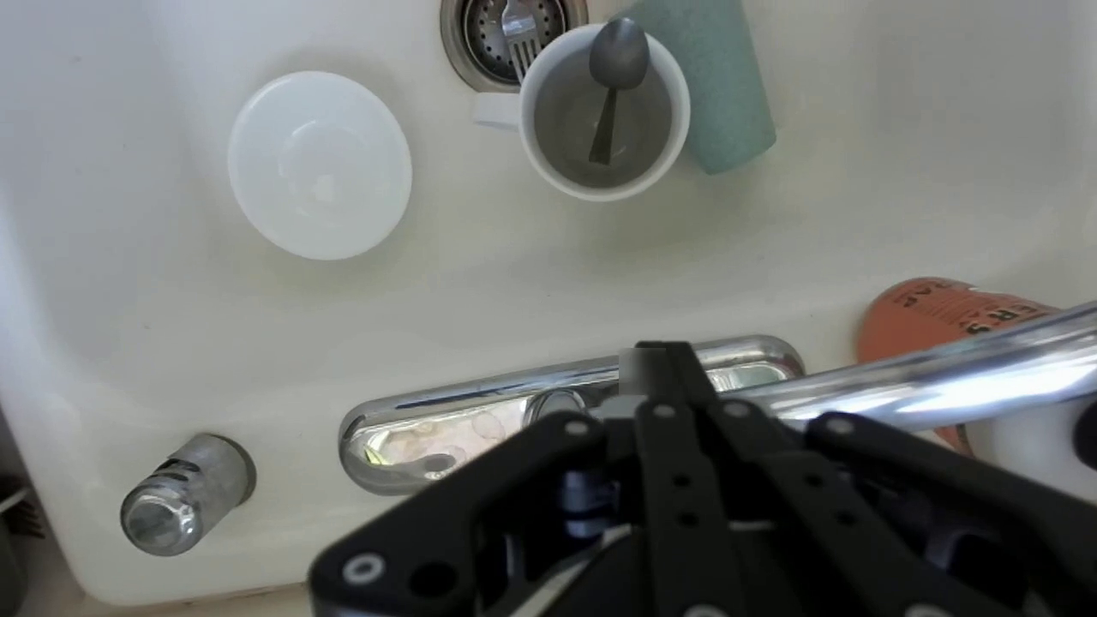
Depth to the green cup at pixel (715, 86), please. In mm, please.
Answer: Roughly 423 mm from the viewpoint.
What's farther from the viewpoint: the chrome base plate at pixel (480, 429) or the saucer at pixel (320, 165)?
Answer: The saucer, it's more distant.
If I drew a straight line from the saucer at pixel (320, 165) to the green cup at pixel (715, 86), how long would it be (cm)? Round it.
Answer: I get 30 cm.
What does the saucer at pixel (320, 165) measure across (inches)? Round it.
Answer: Just about 6 in.
